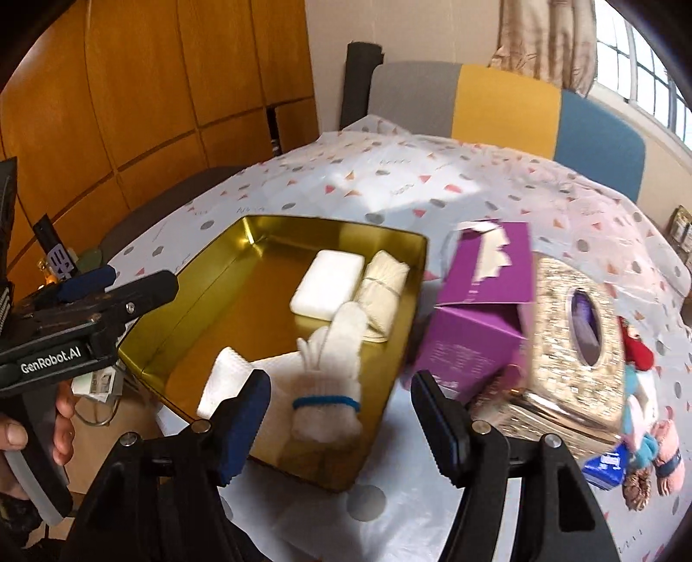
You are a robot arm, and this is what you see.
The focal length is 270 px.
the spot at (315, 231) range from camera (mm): 361
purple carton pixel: (485, 311)
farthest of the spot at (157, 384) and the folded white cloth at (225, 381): spot at (157, 384)
